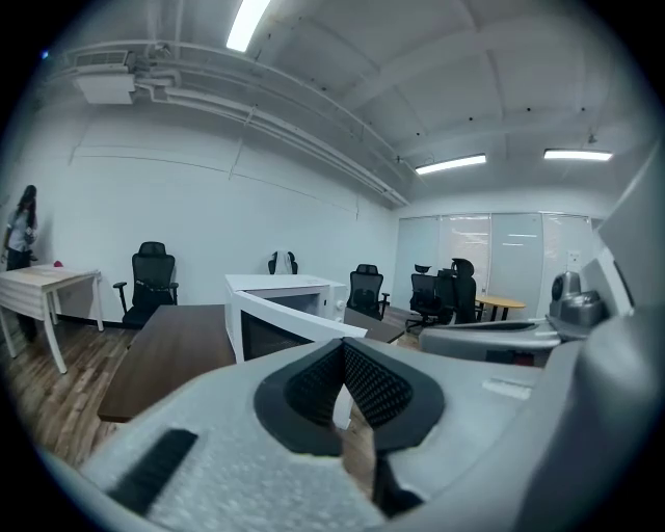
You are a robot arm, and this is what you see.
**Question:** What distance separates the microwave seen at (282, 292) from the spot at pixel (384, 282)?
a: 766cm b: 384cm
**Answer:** b

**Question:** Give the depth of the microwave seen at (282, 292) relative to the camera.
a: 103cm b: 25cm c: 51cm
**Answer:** c

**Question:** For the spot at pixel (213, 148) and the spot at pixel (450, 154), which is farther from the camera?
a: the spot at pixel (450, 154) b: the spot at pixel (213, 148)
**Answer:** a

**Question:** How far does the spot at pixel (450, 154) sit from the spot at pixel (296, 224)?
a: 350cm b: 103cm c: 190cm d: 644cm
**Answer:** a

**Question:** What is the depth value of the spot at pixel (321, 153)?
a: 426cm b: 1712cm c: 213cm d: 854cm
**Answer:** c

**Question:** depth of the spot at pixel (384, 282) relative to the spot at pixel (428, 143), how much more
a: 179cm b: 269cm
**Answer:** a

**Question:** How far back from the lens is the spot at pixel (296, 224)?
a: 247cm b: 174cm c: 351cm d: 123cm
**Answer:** a

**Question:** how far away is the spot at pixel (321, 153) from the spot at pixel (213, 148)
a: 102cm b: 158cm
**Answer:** b

